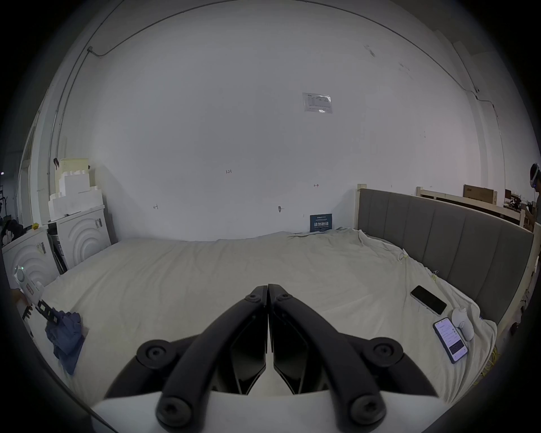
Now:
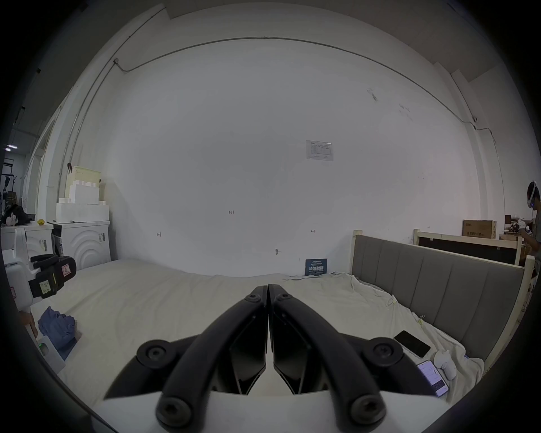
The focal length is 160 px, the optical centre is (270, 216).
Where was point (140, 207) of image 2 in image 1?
[133, 183]
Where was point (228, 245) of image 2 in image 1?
[228, 207]
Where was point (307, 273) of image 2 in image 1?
[312, 229]
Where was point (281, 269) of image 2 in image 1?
[286, 227]
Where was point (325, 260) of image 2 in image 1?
[329, 216]
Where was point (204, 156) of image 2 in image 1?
[193, 118]
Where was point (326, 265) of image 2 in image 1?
[331, 221]
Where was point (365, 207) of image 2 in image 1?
[368, 161]
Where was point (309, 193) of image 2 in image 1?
[309, 147]
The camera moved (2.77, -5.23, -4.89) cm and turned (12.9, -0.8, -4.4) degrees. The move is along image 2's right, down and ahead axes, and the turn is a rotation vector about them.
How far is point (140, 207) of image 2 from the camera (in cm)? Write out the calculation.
Match in image 1: (133, 183)
Lens distortion: too large to triangulate
Depth by eye ~ 111.4 cm
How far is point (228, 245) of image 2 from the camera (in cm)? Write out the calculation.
Match in image 1: (228, 207)
Lens distortion: small
Without the rotation = (228, 207) rotated by (-12.9, 0.8, 4.4) degrees = (229, 240)
Parallax in y = 240 - 245 = -5 px, too small to triangulate
Depth by eye ~ 114.0 cm
